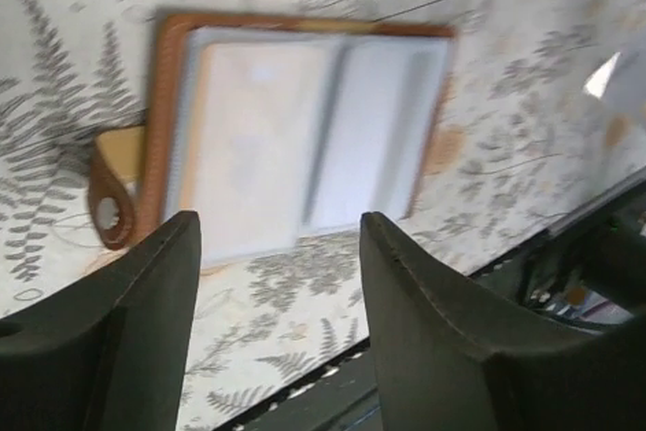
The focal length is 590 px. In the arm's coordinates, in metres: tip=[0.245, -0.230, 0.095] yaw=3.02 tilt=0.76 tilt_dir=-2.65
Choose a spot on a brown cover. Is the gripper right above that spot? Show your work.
Brown cover: pixel (144, 210)
Spot straight below the gripper: (153, 118)
Gap right in the picture ≈ -0.007 m
Gap up in the picture ≈ -0.035 m
Picture right, in the arm's axes = (cos(yaw), sin(yaw)) = (cos(3.02), sin(3.02)) = (-0.993, 0.121)
Picture up, in the arm's axes = (-sin(yaw), cos(yaw)) = (-0.121, -0.993)
Move = gap right × picture right + gap up × picture up = -0.007 × (-0.993, 0.121) + (-0.035) × (-0.121, -0.993) = (0.011, 0.034) m
Goal = tip + move = (0.245, -0.230) + (0.011, 0.034) = (0.256, -0.196) m
Distance to move = √(0.011² + 0.034²) = 0.036 m
Lined up (within 0.02 m)? 0.036 ≥ 0.02, so no
